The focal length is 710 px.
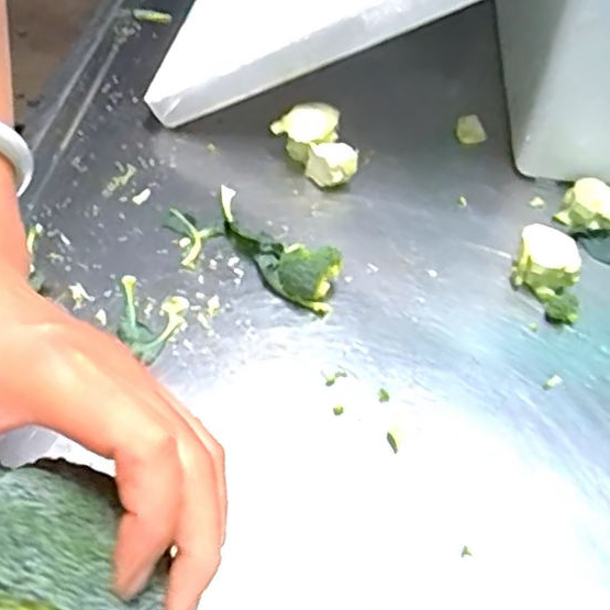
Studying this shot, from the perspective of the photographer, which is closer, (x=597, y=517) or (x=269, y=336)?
(x=597, y=517)

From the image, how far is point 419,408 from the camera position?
529mm

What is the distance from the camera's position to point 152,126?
2.387 feet

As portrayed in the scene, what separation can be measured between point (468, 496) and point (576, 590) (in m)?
0.081

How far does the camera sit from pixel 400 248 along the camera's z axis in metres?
0.638

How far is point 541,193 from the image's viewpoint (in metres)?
0.688

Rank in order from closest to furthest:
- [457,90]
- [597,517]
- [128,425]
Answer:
[128,425]
[597,517]
[457,90]

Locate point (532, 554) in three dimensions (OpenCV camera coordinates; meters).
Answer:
(0.142, 0.155, 0.465)

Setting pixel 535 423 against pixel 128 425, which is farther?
pixel 535 423

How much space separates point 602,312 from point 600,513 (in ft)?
0.579

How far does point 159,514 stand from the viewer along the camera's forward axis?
8.18 inches

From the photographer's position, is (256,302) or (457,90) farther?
(457,90)

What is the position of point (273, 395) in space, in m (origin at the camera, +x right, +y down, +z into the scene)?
(-0.024, 0.066, 0.533)

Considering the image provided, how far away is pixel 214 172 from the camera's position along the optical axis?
27.26 inches

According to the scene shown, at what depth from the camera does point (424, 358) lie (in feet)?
1.832

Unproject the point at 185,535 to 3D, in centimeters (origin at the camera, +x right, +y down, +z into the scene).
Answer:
(-3.8, 7.3, 23.0)

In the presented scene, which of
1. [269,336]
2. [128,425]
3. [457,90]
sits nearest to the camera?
[128,425]

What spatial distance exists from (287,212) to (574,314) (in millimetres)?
261

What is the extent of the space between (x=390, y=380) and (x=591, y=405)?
0.487 ft

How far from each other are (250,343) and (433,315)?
153 millimetres

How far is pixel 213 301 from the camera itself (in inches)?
22.75

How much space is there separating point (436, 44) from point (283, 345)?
22.64 inches

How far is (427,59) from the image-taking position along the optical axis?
3.178 ft
